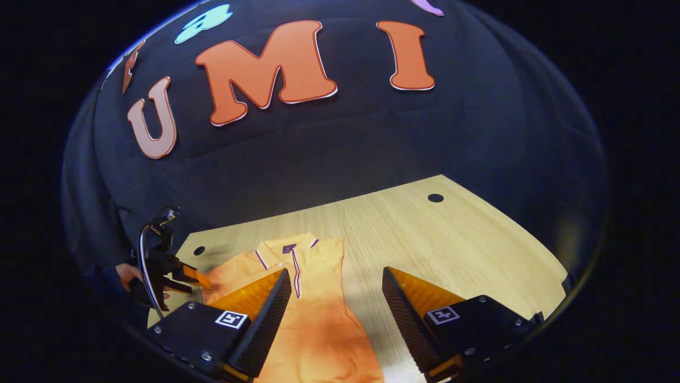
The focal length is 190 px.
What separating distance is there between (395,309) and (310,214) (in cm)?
50.9

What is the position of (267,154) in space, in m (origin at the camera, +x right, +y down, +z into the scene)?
(-0.204, -0.120, 0.488)

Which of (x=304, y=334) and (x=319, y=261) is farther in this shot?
(x=319, y=261)

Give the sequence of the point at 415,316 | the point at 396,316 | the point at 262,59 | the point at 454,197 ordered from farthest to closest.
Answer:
the point at 454,197, the point at 262,59, the point at 396,316, the point at 415,316

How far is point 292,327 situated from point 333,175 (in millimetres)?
472

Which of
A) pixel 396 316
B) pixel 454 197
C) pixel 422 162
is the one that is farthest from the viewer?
pixel 422 162

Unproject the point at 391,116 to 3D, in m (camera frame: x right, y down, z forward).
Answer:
(0.152, -0.244, 0.486)

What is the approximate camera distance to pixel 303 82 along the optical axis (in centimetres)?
38.4

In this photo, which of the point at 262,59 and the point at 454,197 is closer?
the point at 262,59

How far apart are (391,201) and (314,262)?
12.68 inches

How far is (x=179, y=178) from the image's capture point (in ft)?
1.489

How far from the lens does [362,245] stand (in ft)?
1.361

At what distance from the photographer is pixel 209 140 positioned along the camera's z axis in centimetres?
41.7

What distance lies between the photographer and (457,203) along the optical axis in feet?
1.580

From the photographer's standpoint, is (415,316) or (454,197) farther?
(454,197)

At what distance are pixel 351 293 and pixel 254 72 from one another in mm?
599

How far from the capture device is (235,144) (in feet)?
1.464

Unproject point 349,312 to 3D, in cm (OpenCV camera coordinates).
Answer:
(2.0, 23.3, 25.3)

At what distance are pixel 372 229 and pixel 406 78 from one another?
48.8cm

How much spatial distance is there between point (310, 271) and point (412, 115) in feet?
1.798

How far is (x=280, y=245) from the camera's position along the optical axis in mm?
466

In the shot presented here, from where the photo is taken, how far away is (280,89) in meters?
0.383

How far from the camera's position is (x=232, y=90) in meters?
0.352
